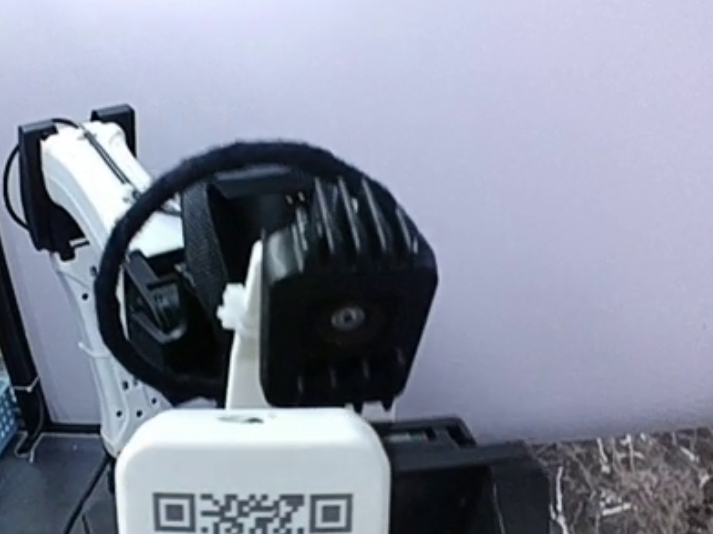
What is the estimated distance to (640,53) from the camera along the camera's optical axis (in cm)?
63.7

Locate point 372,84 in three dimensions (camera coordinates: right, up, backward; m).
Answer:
(0.021, 0.193, -0.646)

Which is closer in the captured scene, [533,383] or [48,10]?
[48,10]

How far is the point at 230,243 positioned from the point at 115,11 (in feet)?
1.696

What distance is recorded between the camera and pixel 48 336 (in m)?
0.748

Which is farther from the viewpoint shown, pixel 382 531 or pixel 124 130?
pixel 124 130

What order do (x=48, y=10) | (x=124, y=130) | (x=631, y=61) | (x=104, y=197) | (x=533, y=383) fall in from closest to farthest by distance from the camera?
(x=104, y=197) < (x=124, y=130) < (x=48, y=10) < (x=631, y=61) < (x=533, y=383)

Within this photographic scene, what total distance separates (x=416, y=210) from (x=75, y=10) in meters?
0.443

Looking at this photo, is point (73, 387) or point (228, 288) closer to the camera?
point (228, 288)

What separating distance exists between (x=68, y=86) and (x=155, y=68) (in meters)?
0.107

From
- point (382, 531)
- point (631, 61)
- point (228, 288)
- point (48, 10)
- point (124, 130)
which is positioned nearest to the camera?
point (382, 531)

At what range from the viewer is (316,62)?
637mm

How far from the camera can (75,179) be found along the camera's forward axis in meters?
0.381

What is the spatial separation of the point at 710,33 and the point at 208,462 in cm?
76.6

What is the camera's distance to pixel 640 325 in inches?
29.75

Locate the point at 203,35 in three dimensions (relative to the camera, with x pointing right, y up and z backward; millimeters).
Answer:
(-157, 249, -622)

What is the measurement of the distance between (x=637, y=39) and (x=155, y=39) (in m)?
0.532

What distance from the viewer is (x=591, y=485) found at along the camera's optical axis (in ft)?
2.193

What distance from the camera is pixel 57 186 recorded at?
412mm

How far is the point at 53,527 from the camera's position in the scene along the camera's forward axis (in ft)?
1.987

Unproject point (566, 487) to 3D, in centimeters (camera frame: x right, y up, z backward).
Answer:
(25.1, -24.9, -67.1)

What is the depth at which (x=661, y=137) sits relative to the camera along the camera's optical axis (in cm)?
67.2

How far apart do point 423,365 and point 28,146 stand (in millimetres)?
527
